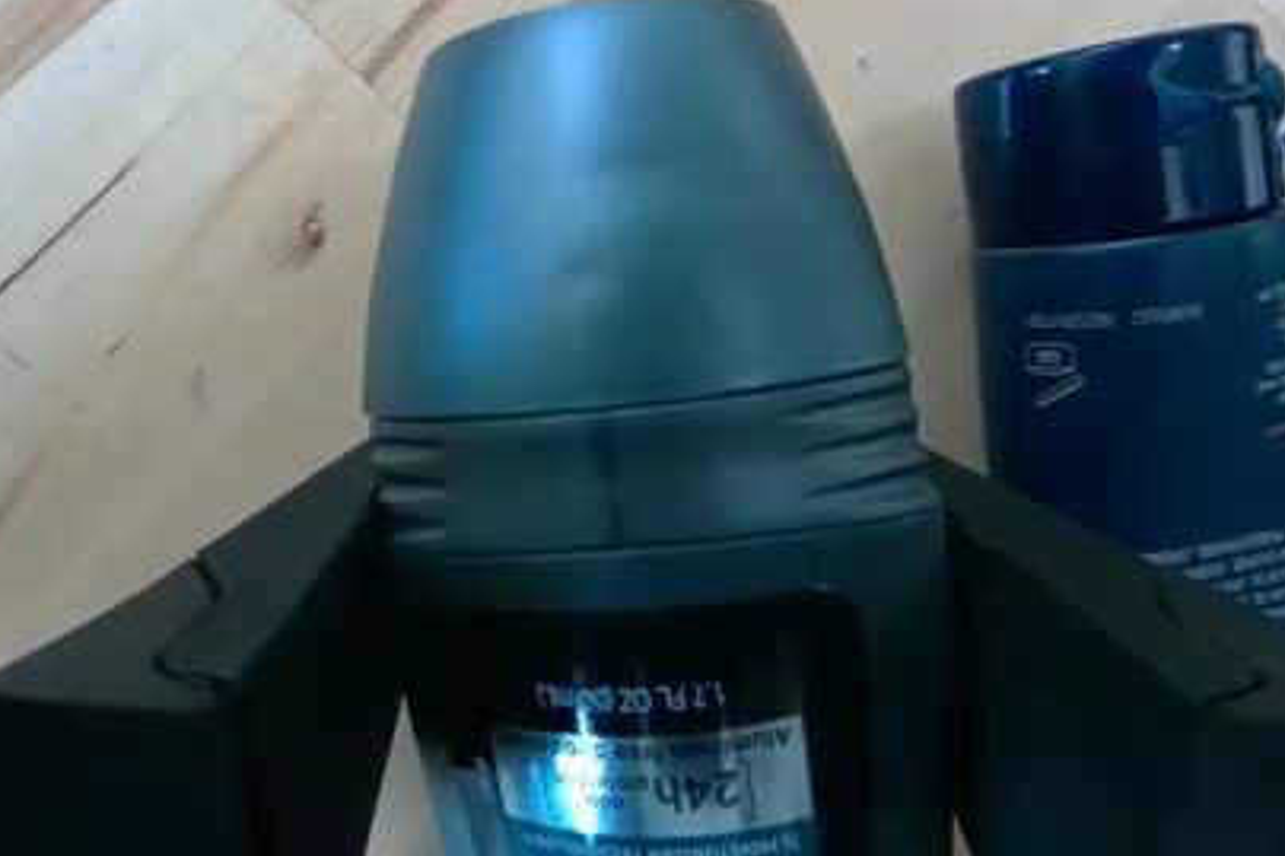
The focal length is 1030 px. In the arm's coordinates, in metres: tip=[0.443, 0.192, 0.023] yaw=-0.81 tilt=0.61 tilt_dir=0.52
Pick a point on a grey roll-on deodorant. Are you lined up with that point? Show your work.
Grey roll-on deodorant: pixel (628, 281)
Going straight down, the gripper lands at: (648, 499)
Offset right in the picture ~ -0.011 m
Offset up in the picture ~ 0.013 m
Picture right, in the arm's axes = (cos(yaw), sin(yaw)) = (cos(-0.81), sin(-0.81)) = (0.689, -0.724)
Picture up, in the arm's axes = (-sin(yaw), cos(yaw)) = (0.724, 0.689)
Move = offset right * picture right + offset up * picture up = -0.011 * (0.689, -0.724) + 0.013 * (0.724, 0.689) = (0.002, 0.017) m
New position = tip + move = (0.443, 0.192) + (0.002, 0.017) = (0.445, 0.209) m
Distance to move = sqrt(0.002**2 + 0.017**2) = 0.017 m
Lined up (within 0.02 m)? 0.017 < 0.02, so yes
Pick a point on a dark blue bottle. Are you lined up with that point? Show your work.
Dark blue bottle: pixel (1133, 281)
Going straight down, the gripper lands at: (648, 499)
Offset right in the picture ~ 0.038 m
Offset up in the picture ~ 0.016 m
Picture right, in the arm's axes = (cos(yaw), sin(yaw)) = (cos(-0.81), sin(-0.81)) = (0.689, -0.724)
Picture up, in the arm's axes = (-sin(yaw), cos(yaw)) = (0.724, 0.689)
Move = offset right * picture right + offset up * picture up = 0.038 * (0.689, -0.724) + 0.016 * (0.724, 0.689) = (0.038, -0.016) m
New position = tip + move = (0.443, 0.192) + (0.038, -0.016) = (0.481, 0.176) m
Distance to move = sqrt(0.038**2 + (-0.016)**2) = 0.041 m
Lined up (within 0.02 m)? 0.041 >= 0.02, so no
